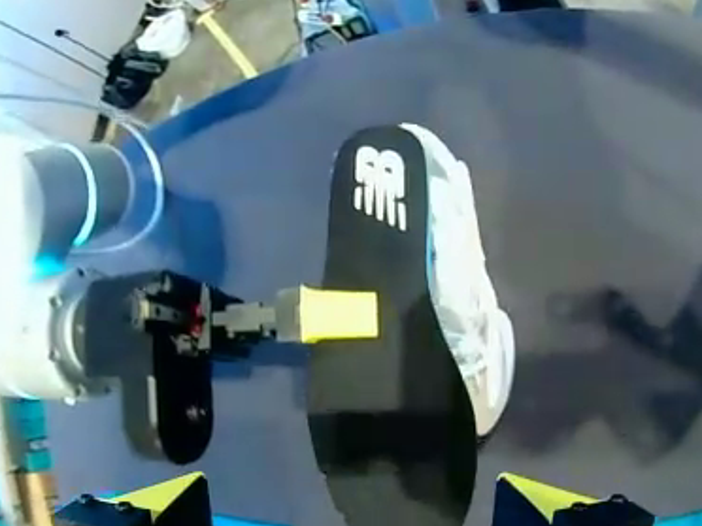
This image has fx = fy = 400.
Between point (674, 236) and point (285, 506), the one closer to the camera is point (674, 236).
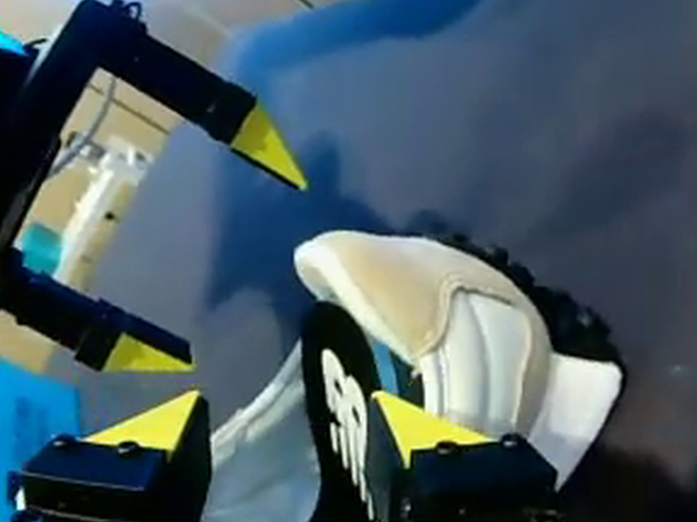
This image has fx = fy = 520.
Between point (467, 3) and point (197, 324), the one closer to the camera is point (467, 3).
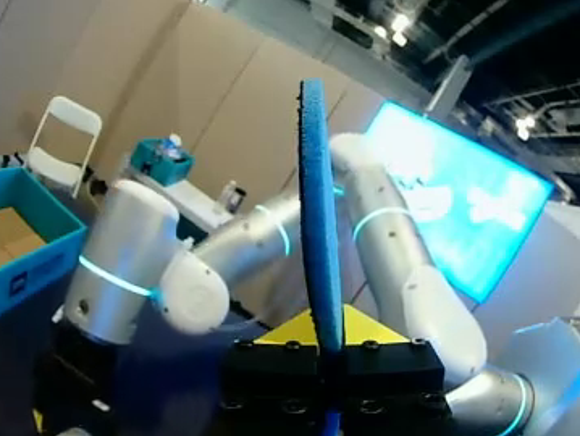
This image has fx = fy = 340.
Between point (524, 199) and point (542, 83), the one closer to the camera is point (524, 199).
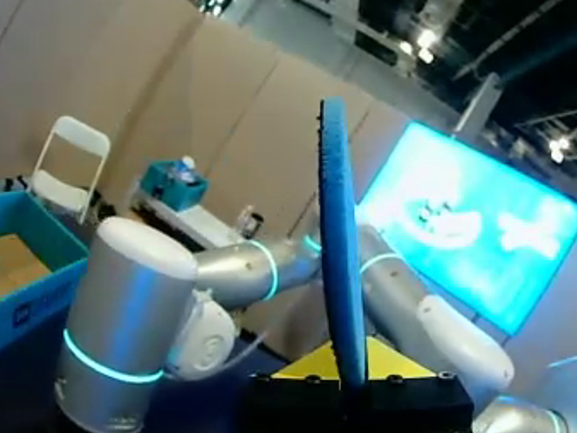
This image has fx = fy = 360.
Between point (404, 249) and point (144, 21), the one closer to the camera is point (404, 249).
